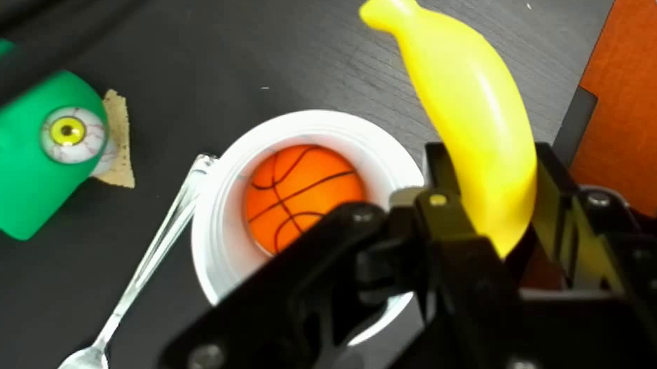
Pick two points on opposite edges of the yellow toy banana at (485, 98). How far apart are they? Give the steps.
Actual size ≈ 2.8 cm
Opposite edges: (435, 126), (514, 83)
Apparent size = √((514 − 435)² + (126 − 83)²) = 90 px
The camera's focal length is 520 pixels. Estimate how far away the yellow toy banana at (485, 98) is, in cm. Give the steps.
Depth = focal length × actual size ÷ apparent size = 520 × 2.8 ÷ 90 = 16.2 cm
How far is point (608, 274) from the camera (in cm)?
9.9
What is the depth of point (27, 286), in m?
0.288
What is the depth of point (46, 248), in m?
0.292
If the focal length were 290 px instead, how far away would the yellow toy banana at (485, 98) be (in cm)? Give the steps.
Depth = focal length × actual size ÷ apparent size = 290 × 2.8 ÷ 90 = 9.0 cm
